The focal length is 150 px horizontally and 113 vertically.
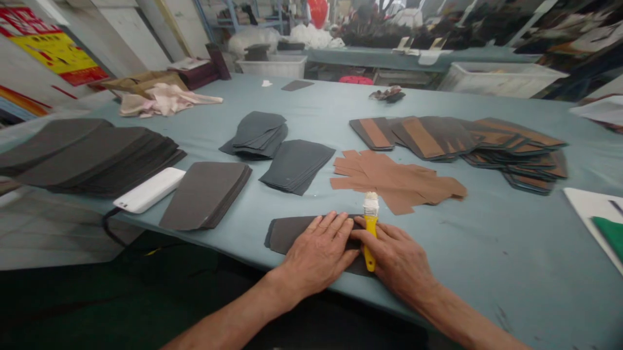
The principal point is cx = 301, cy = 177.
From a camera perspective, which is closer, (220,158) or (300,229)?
(300,229)

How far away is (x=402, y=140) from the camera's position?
50.5 centimetres

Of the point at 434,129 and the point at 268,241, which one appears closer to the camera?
the point at 268,241

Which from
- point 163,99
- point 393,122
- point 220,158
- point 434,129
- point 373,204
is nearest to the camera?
point 373,204

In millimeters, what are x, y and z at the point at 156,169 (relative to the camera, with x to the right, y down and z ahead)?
(-388, -29, 413)

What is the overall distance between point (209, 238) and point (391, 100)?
1001 millimetres

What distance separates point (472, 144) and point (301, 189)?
544mm

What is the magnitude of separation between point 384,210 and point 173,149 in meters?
0.590

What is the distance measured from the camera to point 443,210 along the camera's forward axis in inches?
13.39

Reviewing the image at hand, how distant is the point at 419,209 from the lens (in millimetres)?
343

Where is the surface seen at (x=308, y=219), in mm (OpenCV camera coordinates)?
(13, 116, 322)

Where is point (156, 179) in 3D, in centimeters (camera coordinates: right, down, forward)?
(-35.7, 0.7, 38.0)

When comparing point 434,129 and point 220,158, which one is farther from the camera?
point 434,129

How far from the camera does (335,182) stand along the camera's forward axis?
39.4 cm

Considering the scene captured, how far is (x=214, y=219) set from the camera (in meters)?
0.310

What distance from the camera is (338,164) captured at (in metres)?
0.445

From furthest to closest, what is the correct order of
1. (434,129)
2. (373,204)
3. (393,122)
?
(393,122), (434,129), (373,204)

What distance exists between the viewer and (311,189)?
0.380 metres

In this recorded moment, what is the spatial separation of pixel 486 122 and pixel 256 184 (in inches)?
32.04

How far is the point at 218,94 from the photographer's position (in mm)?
822

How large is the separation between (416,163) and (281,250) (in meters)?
0.467

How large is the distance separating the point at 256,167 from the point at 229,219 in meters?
0.195

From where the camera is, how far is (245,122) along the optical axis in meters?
0.499
